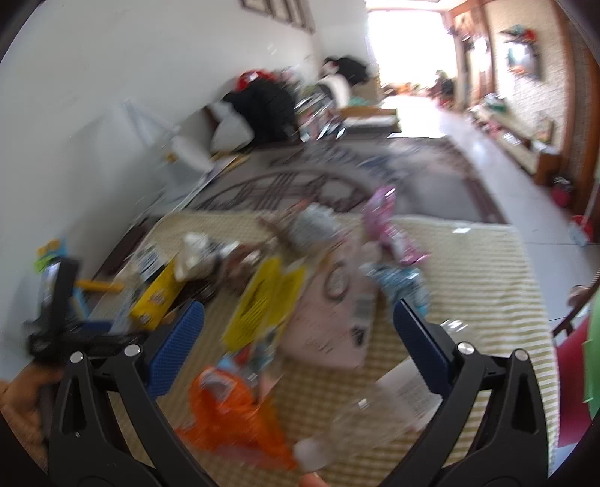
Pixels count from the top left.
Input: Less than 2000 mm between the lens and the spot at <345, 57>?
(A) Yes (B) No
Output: (B)
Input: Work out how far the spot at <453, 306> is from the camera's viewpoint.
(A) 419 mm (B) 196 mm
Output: (B)
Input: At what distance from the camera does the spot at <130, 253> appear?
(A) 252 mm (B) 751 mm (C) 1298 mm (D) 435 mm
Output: (D)
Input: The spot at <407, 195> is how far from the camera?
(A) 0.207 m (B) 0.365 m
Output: (B)
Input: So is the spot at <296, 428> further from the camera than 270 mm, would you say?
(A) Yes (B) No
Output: (B)
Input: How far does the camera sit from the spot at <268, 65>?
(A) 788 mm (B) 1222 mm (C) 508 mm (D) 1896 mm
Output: (B)
